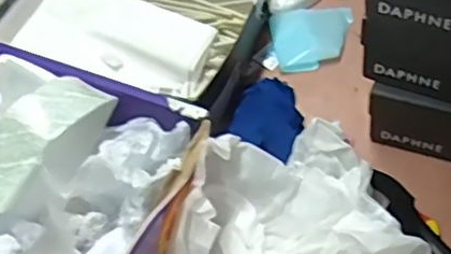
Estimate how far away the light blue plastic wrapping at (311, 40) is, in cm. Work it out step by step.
Edges: (269, 23), (352, 23)
True size ≈ 11.6 cm
Apparent size = 352 - 269 = 83 px
Focal length ≈ 640 px
Depth = focal length × true size / apparent size = 640 × 11.6 / 83 = 89.4 cm
